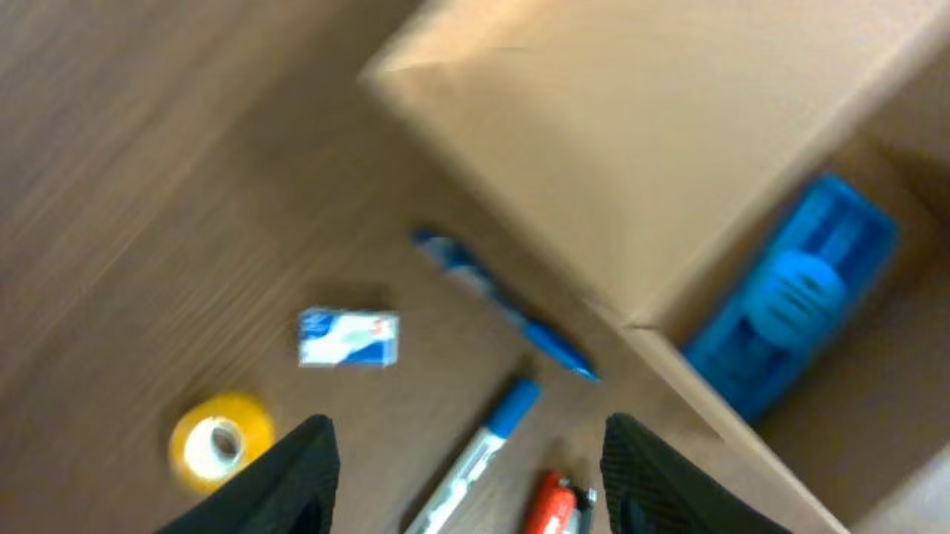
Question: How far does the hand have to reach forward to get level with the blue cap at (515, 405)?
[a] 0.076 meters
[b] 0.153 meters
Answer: b

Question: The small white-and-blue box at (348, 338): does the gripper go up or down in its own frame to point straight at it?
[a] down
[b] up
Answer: a

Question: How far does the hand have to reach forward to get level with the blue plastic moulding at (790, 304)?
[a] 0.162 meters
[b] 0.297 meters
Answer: a

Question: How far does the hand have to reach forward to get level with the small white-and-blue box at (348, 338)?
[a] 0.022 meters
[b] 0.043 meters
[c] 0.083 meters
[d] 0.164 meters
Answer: d

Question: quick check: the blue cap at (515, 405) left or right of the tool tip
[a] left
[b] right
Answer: b

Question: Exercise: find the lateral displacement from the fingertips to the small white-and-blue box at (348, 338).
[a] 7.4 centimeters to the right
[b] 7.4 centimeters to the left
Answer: b

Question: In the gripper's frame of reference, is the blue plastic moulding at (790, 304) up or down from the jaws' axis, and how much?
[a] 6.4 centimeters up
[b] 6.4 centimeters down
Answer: b

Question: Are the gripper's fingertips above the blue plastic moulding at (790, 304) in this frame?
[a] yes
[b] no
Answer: b

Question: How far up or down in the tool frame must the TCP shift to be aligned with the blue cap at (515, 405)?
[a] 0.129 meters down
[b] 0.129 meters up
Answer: a

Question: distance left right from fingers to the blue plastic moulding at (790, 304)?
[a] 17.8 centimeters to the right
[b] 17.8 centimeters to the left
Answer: a

